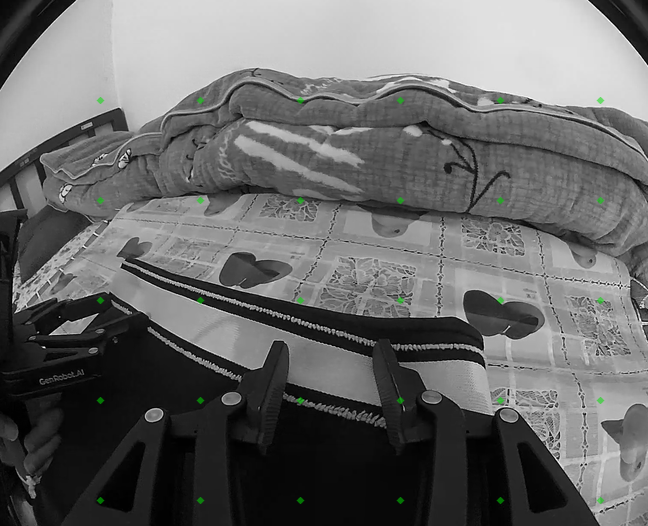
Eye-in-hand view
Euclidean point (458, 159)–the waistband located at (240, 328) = 9.4 inches
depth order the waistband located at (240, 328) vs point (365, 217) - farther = Point (365, 217)
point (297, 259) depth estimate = 10.7 inches
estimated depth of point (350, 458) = 3.5 inches
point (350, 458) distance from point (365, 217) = 9.8 inches
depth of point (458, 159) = 8.7 inches
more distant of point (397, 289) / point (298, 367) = Point (397, 289)
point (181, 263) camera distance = 11.6 inches
